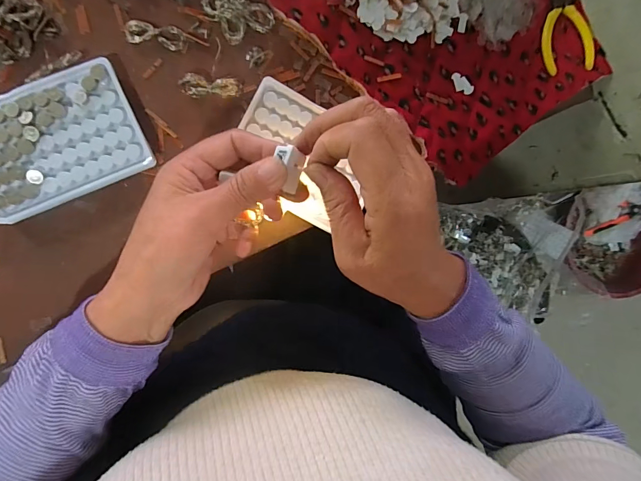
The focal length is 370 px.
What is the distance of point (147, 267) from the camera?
0.213 m

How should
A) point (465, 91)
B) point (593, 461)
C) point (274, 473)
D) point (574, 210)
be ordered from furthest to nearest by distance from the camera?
point (574, 210)
point (465, 91)
point (593, 461)
point (274, 473)

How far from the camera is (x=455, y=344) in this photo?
10.67 inches

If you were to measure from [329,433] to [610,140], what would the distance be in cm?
42.5

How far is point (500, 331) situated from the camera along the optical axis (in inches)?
10.57

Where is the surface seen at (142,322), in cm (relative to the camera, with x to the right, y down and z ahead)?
(-11.4, 5.2, 23.1)

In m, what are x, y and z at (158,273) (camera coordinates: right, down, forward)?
(-0.096, 0.020, 0.216)

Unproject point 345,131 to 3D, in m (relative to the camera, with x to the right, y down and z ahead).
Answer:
(0.013, -0.059, 0.202)

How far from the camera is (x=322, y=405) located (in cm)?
25.0

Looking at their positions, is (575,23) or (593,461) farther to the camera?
(575,23)

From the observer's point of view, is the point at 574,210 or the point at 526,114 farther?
the point at 574,210

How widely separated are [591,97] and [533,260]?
635 millimetres

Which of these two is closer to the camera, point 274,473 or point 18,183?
point 274,473

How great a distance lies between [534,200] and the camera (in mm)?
1127

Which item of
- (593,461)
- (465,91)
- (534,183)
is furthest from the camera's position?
(534,183)

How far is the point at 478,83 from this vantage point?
1.190 feet

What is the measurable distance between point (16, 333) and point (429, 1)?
465mm

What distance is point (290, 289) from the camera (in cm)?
38.7

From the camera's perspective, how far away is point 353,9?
0.337m

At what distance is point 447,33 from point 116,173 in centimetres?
32.5

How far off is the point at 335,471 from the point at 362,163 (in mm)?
174

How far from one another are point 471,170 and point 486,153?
21mm

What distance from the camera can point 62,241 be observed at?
0.304 m
